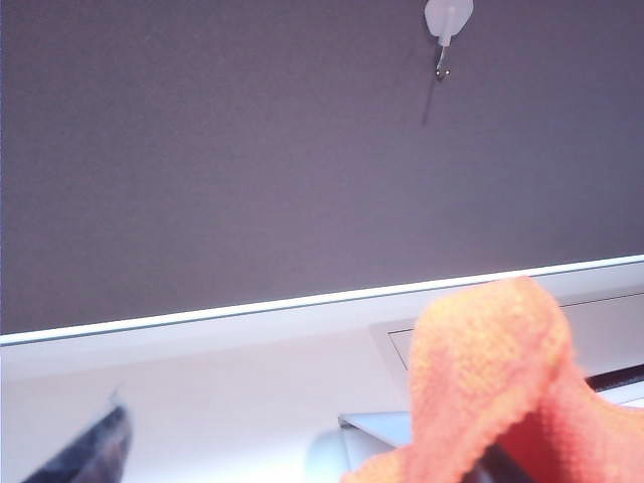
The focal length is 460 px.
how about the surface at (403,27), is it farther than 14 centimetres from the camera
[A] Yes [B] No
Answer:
[A]
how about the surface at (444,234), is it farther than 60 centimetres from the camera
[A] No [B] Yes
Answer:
[A]
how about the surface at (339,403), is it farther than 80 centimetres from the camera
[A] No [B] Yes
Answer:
[A]
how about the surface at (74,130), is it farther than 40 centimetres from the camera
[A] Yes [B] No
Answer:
[B]
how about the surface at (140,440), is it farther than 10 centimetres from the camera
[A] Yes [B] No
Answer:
[A]
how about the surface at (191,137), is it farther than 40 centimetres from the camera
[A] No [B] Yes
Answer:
[A]
